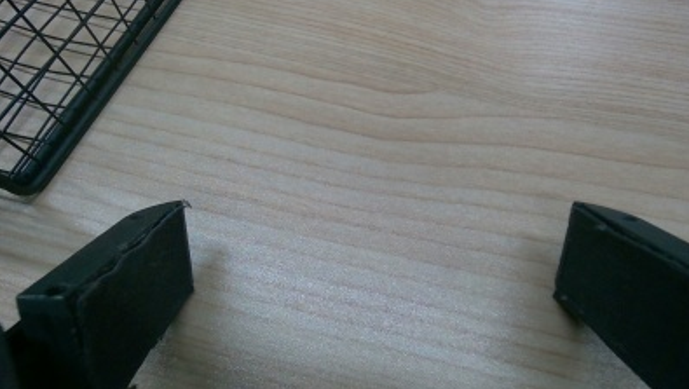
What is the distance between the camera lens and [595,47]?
0.133 m

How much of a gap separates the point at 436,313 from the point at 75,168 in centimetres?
11.0

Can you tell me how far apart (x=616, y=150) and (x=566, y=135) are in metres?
0.015

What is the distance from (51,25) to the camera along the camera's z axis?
0.440 feet

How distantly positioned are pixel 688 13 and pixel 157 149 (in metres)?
0.193

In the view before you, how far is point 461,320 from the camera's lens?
0.093 metres

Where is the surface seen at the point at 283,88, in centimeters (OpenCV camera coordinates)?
(-2.0, -3.5, 12.4)

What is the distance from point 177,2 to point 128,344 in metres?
0.128

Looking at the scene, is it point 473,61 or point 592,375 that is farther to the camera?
point 473,61

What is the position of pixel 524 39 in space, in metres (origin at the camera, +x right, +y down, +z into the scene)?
(0.064, -0.055, 0.135)

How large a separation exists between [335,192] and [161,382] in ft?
0.205

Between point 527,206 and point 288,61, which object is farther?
point 288,61

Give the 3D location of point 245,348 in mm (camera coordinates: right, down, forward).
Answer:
(-24, 36, 90)

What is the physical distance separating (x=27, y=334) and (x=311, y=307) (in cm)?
5.6

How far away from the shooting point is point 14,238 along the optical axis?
0.101 metres

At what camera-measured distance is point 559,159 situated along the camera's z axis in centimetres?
11.3

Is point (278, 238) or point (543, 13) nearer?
point (278, 238)

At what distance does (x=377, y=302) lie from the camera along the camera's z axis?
0.094 m

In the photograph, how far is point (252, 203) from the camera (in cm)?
10.6

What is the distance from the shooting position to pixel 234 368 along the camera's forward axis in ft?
0.288

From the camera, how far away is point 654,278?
6.3cm
